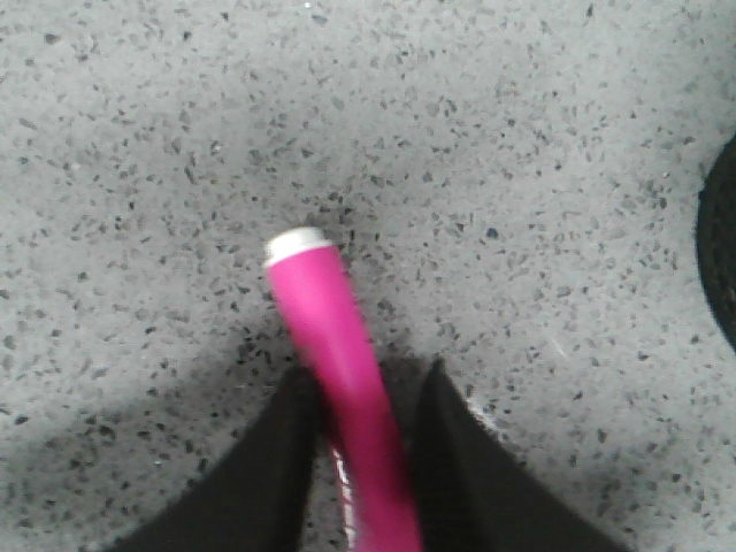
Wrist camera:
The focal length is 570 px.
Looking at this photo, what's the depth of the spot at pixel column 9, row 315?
About 12.5 centimetres.
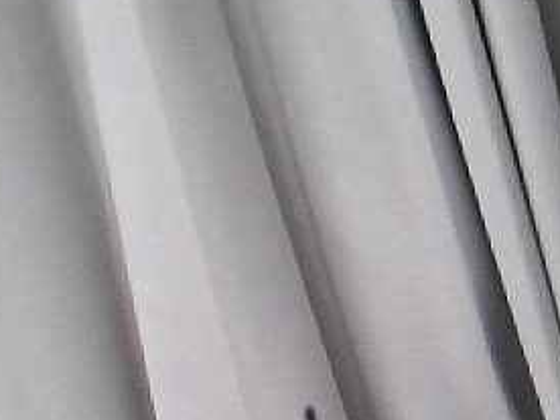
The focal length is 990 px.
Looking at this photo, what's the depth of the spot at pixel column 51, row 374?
About 64.7 centimetres.
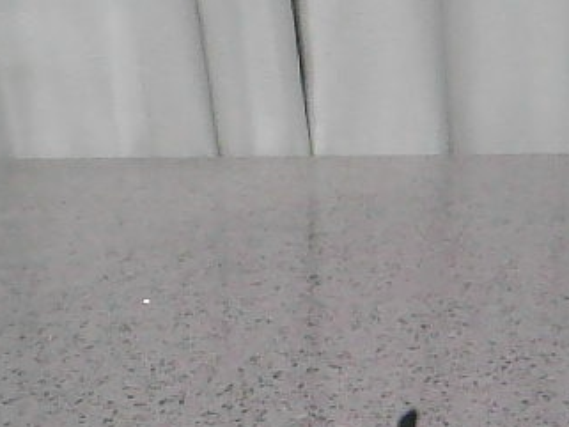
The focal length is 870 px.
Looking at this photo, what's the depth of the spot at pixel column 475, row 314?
About 38.5 centimetres.
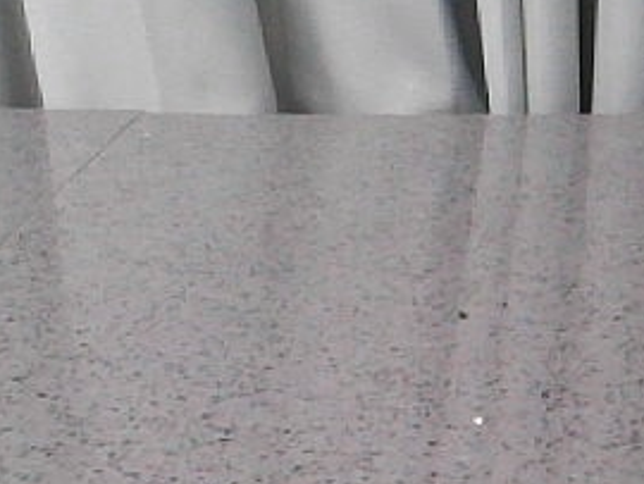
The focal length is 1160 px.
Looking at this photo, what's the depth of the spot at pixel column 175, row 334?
About 38.0 centimetres.
